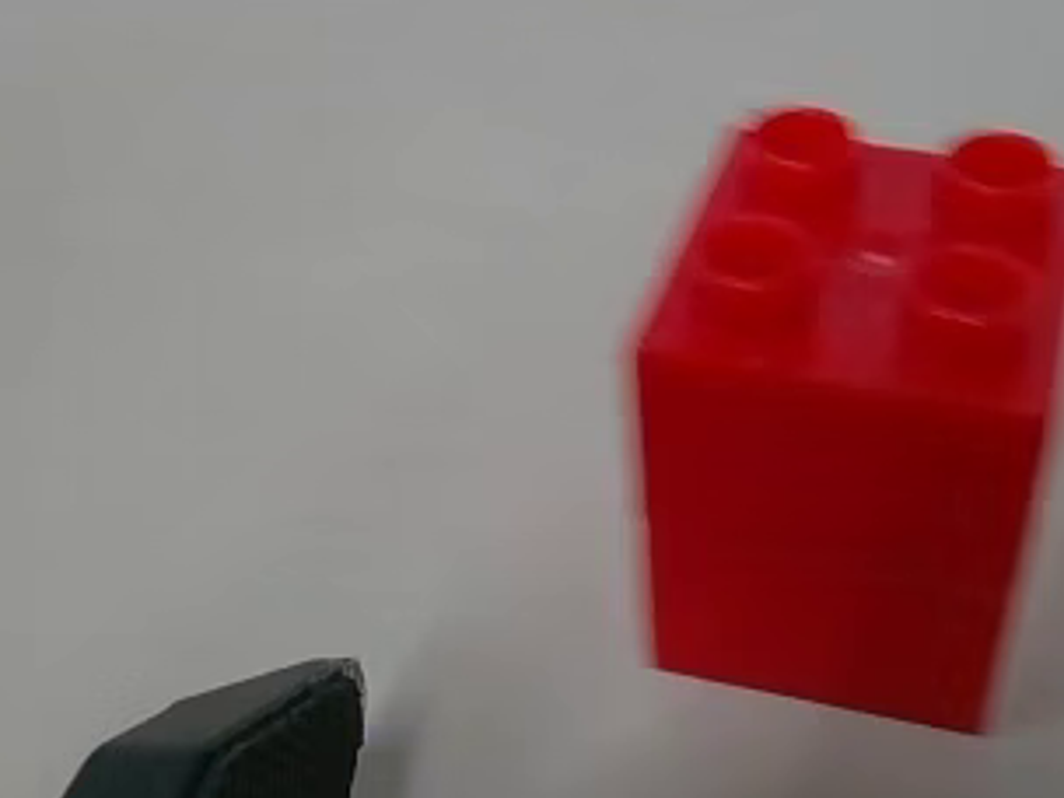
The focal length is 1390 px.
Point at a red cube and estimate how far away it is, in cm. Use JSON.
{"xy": [852, 344], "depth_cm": 9.4}
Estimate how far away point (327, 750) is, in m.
0.088
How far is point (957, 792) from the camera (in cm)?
10.9
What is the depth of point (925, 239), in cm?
10.1
